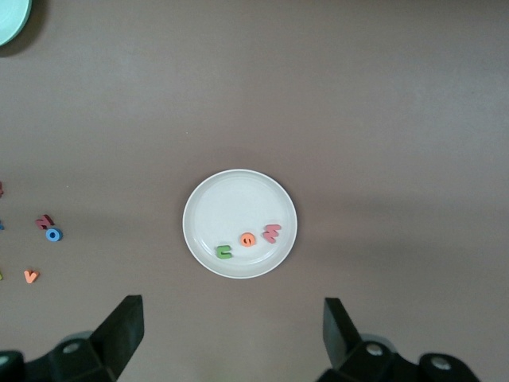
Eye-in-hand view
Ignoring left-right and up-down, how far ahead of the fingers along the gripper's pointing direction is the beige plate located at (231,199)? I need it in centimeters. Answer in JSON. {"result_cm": 38}
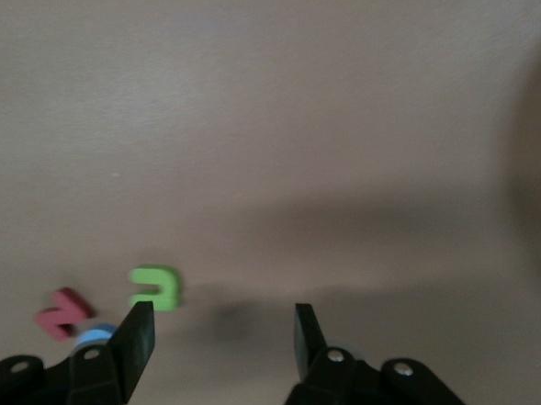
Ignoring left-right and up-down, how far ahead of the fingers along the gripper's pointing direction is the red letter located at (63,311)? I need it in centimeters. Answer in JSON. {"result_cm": 3}
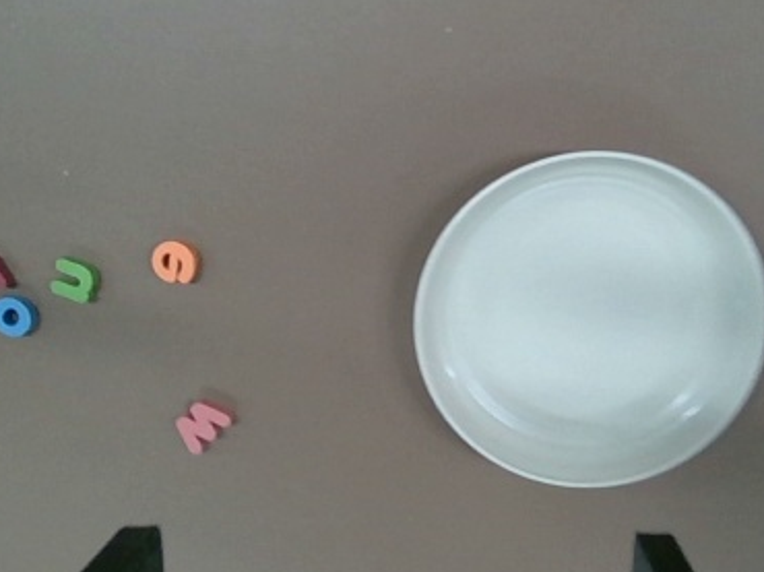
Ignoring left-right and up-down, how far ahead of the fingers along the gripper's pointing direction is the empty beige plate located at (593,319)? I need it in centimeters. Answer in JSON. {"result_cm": 30}
